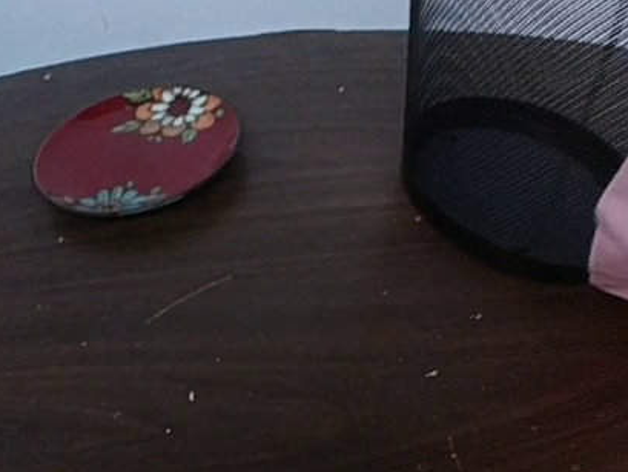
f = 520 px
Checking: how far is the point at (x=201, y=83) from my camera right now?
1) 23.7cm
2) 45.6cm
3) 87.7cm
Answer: 2) 45.6cm
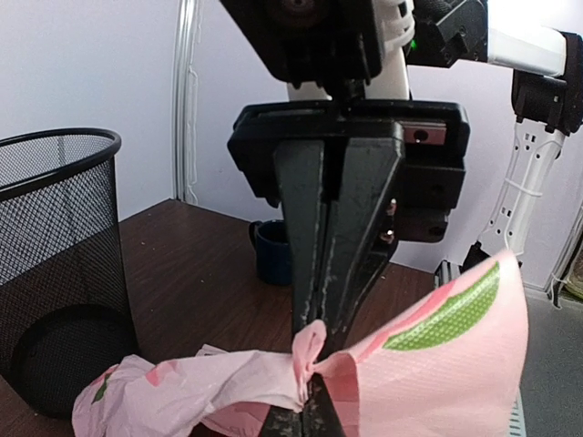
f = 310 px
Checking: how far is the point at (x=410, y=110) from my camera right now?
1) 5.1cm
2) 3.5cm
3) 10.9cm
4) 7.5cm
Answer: 3) 10.9cm
